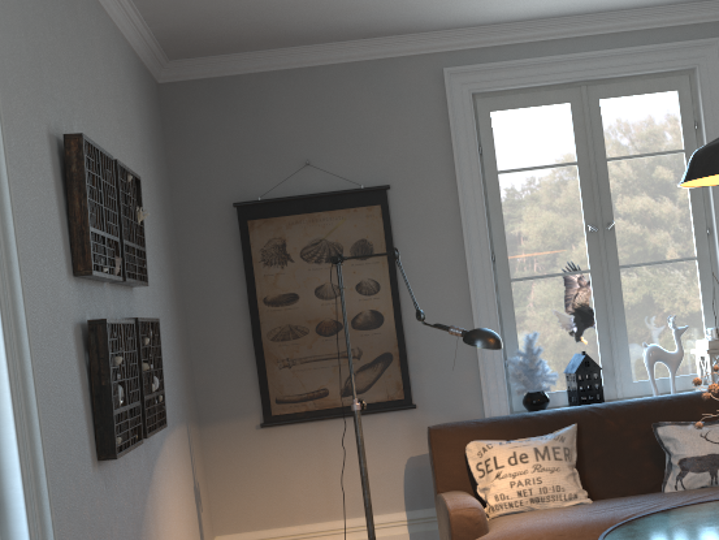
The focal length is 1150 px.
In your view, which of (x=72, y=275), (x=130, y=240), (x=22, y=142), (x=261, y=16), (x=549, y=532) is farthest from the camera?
(x=261, y=16)

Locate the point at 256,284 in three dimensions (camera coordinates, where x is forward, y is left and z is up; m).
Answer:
(5.80, 0.51, -0.07)

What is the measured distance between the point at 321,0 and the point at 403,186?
116 cm

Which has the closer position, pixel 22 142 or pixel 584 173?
pixel 22 142

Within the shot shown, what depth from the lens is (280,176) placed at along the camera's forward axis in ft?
19.3

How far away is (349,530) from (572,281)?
67.4 inches

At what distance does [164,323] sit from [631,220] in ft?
8.12

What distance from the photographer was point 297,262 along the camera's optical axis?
581 centimetres

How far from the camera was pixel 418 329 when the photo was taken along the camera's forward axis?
5.85m

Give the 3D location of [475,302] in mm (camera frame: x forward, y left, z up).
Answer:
(5831, -587, -166)

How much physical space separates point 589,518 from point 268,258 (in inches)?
83.6

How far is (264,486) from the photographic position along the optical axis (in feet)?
19.0

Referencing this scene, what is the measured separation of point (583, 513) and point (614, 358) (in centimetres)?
137

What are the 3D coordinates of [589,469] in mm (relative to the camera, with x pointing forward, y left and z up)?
(5181, -1048, -906)

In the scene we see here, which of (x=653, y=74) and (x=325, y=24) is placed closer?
(x=325, y=24)

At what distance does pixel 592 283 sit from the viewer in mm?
5922

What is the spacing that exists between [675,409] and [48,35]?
3243 millimetres

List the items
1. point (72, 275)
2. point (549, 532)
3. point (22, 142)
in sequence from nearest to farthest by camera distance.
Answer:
point (22, 142) < point (72, 275) < point (549, 532)

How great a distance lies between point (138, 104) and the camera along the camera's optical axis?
16.9 ft

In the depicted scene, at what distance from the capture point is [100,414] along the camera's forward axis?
337 cm

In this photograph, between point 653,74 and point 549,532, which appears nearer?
point 549,532

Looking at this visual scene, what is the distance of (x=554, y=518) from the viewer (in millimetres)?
4671

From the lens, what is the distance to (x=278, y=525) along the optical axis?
579 centimetres
